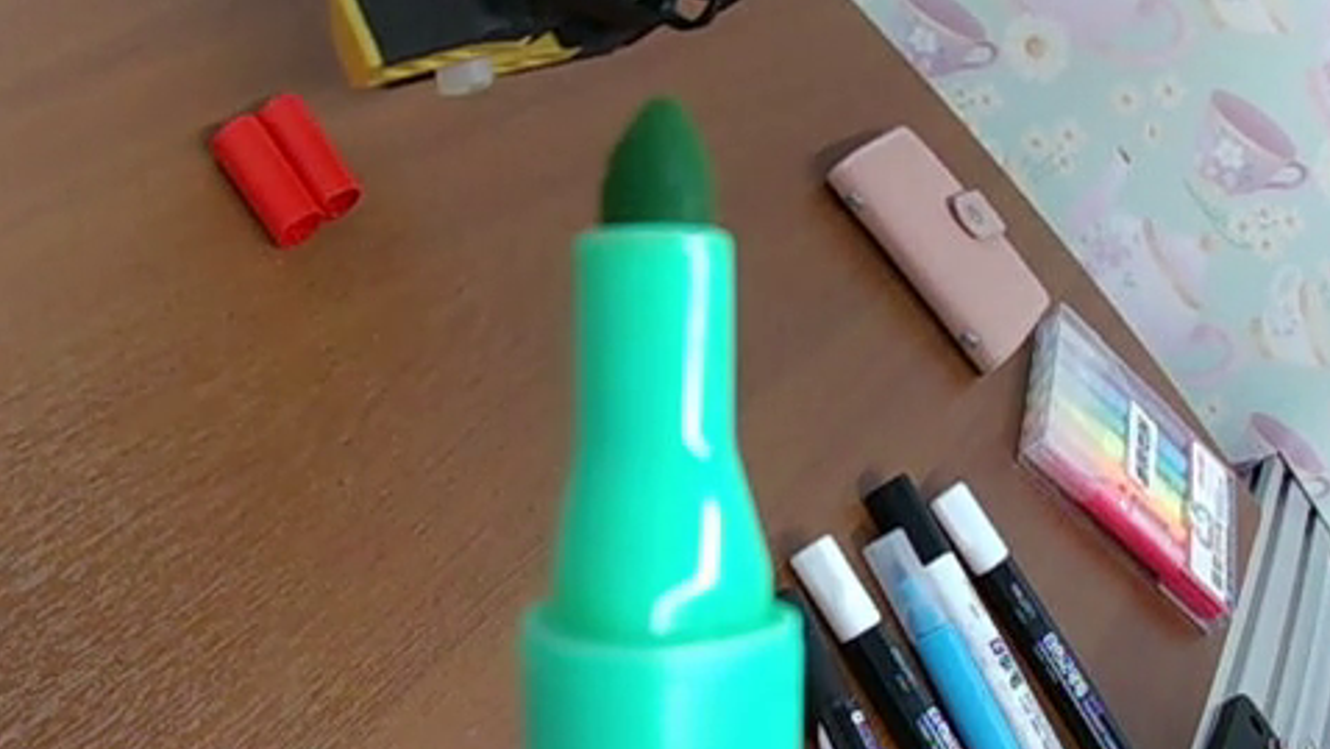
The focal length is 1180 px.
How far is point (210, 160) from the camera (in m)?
0.309
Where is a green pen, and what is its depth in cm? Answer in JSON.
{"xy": [658, 705], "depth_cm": 5.0}
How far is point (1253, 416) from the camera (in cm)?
62.9
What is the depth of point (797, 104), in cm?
49.3
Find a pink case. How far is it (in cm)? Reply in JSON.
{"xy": [941, 240], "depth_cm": 47.5}
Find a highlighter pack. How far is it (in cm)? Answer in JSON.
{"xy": [1131, 458], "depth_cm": 48.8}
